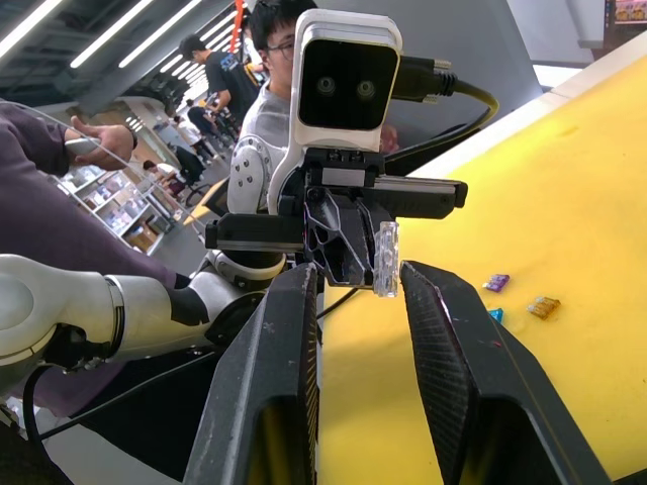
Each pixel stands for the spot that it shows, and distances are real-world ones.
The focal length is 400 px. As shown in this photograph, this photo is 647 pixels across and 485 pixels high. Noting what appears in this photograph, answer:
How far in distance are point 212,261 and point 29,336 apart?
0.497 feet

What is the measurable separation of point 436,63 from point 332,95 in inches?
2.50

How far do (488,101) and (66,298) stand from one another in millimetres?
284

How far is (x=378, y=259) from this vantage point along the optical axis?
0.100m

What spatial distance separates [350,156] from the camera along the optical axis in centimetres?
18.2

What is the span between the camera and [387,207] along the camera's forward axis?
184 mm

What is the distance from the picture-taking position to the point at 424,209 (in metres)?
0.186

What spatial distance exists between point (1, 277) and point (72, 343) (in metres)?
0.060

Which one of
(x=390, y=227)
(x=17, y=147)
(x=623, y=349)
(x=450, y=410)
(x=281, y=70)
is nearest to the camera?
(x=450, y=410)

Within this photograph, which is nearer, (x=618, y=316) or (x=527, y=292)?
(x=618, y=316)

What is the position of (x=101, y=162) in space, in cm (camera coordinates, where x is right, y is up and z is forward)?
(-48.7, 17.4, 85.9)

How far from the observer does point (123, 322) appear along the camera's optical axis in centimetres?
28.3

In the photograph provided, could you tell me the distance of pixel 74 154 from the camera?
2.762 ft

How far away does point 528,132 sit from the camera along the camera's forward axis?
59.4 cm

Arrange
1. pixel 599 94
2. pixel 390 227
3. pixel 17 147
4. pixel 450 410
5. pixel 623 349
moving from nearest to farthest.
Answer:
pixel 450 410 → pixel 390 227 → pixel 623 349 → pixel 599 94 → pixel 17 147

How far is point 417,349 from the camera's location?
0.276ft

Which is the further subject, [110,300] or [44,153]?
[44,153]

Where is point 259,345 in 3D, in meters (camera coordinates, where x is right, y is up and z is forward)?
(-0.011, -0.017, 0.066)

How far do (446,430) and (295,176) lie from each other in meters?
0.139

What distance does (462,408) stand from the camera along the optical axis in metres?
0.061

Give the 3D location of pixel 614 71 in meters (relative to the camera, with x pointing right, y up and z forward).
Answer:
(0.453, 0.266, 0.609)

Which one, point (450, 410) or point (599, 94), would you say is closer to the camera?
point (450, 410)

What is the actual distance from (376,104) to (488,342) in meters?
0.139
